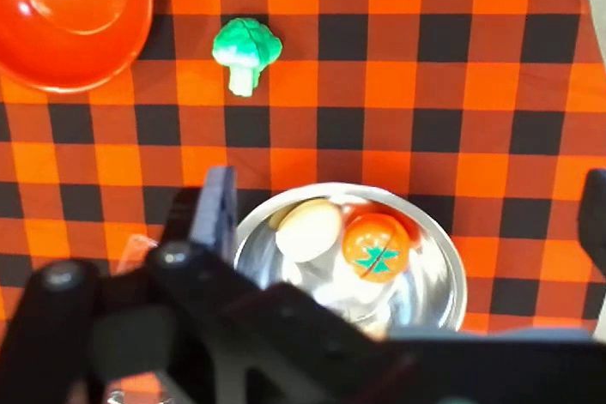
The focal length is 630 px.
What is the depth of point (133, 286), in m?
0.114
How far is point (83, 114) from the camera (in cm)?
56.9
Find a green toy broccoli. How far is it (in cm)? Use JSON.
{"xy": [245, 43], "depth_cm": 47.8}
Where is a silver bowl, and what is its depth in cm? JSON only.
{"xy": [421, 300], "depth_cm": 54.2}
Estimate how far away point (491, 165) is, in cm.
53.8
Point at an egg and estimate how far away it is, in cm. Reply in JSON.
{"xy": [310, 227], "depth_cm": 54.0}
